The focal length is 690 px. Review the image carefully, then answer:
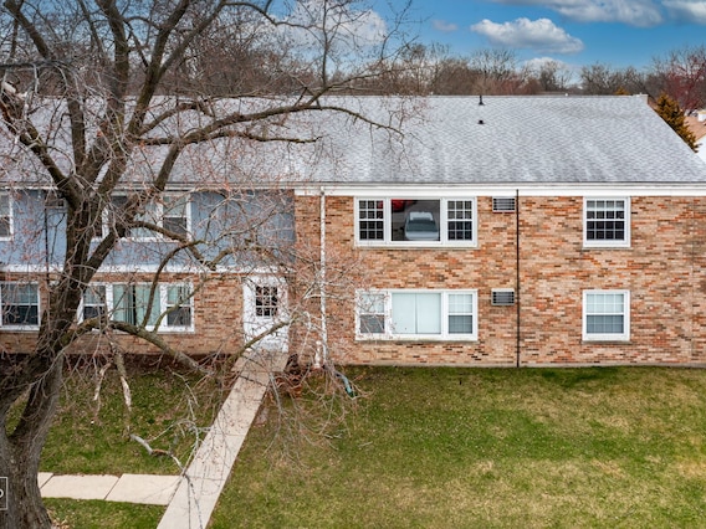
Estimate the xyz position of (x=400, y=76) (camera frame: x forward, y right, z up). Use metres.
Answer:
(12.64, 0.87, 3.44)

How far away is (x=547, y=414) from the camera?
13969 millimetres

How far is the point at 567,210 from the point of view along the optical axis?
16203 millimetres

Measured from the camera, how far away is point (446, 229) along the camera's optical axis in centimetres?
1636

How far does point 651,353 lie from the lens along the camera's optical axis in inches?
646

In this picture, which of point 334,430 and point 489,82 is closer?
point 334,430

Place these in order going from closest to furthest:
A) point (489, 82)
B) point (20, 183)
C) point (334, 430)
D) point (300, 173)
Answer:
point (20, 183) < point (334, 430) < point (300, 173) < point (489, 82)

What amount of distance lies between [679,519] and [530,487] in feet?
7.23

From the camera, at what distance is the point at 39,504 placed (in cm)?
898

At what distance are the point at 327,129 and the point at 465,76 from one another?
4736cm

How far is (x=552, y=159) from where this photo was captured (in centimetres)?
1683

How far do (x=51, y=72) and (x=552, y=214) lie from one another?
460 inches

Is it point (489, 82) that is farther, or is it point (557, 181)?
point (489, 82)

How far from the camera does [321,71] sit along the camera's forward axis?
11.7 metres

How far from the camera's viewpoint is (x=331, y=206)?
53.5 feet

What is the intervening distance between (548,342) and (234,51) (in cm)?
990

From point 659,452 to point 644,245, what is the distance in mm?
5559

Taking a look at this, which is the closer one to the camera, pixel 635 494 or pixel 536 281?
pixel 635 494

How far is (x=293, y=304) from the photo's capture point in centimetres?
880

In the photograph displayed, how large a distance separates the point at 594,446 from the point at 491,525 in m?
3.43

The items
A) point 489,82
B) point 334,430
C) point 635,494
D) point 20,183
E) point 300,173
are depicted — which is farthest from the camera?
point 489,82

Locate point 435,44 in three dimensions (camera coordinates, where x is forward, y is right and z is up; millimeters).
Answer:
(16687, 1991, 5314)

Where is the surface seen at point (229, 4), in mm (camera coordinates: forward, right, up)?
(10289, -1836, 3867)
